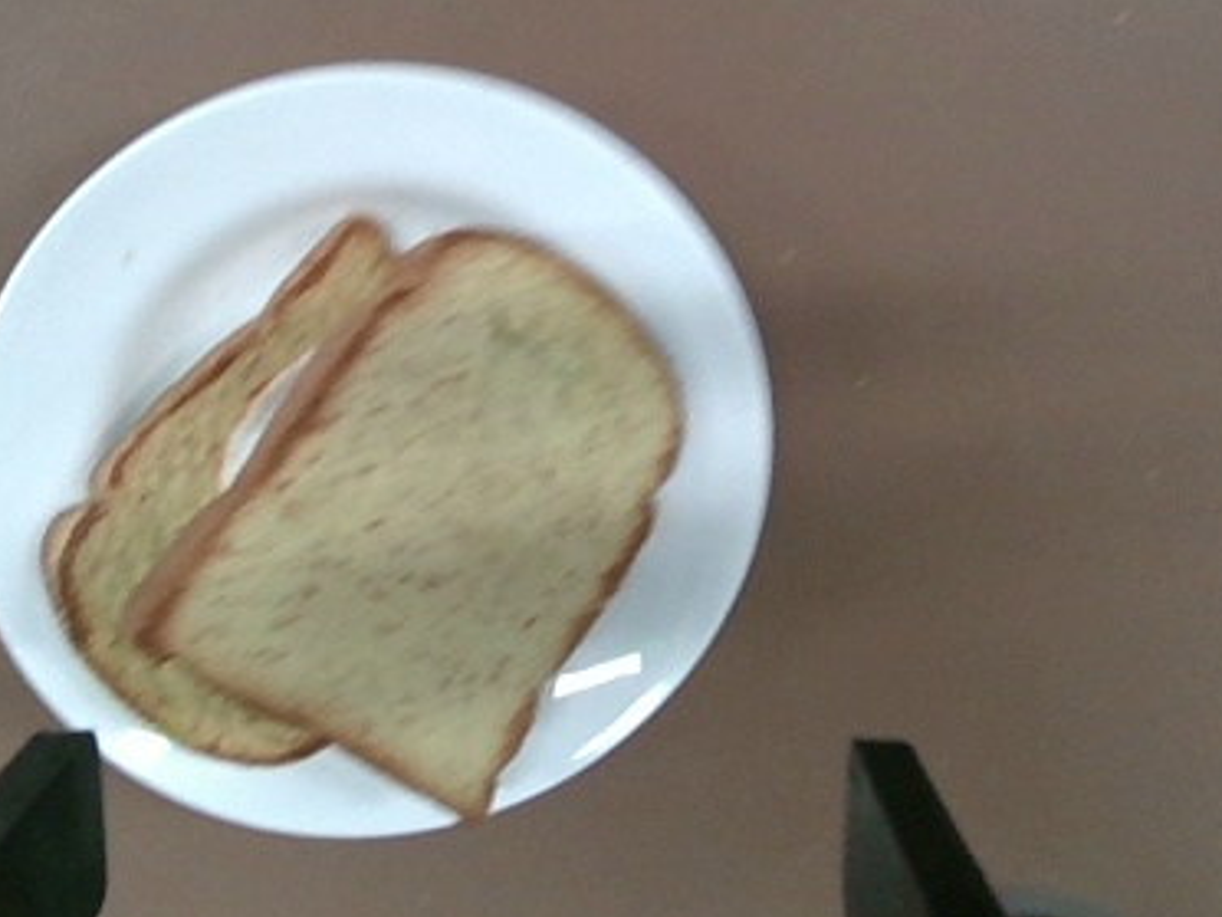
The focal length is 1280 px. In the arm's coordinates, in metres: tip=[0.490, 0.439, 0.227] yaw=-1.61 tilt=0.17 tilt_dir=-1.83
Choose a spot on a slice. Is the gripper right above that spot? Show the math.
Slice: at (441, 507)
Spot straight below the gripper: (414, 441)
Gap right in the image ≈ 0.007 m
Gap up in the image ≈ -0.020 m
Image right, in the arm's axes = (cos(yaw), sin(yaw)) = (cos(-1.61), sin(-1.61)) = (-0.039, -0.999)
Image up, in the arm's axes = (-sin(yaw), cos(yaw)) = (0.999, -0.039)
Move = gap right · image right + gap up · image up = 0.007 · (-0.039, -0.999) + (-0.020) · (0.999, -0.039) = (-0.020, -0.006) m
Target = tip + move = (0.490, 0.439) + (-0.020, -0.006) = (0.470, 0.433) m
Distance to move = √((-0.020)² + (-0.006)²) = 0.021 m
Lined up (within 0.02 m)? 0.021 ≥ 0.02, so no
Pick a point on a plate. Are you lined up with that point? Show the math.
Plate: at (172, 244)
Spot straight below the gripper: (414, 441)
Gap right in the image ≈ -0.061 m
Gap up in the image ≈ 0.050 m
Image right, in the arm's axes = (cos(yaw), sin(yaw)) = (cos(-1.61), sin(-1.61)) = (-0.039, -0.999)
Image up, in the arm's axes = (-sin(yaw), cos(yaw)) = (0.999, -0.039)
Move = gap right · image right + gap up · image up = -0.061 · (-0.039, -0.999) + 0.050 · (0.999, -0.039) = (0.052, 0.059) m
Target = tip + move = (0.490, 0.439) + (0.052, 0.059) = (0.542, 0.498) m
Distance to move = √(0.052² + 0.059²) = 0.079 m
Lined up (within 0.02 m)? 0.079 ≥ 0.02, so no
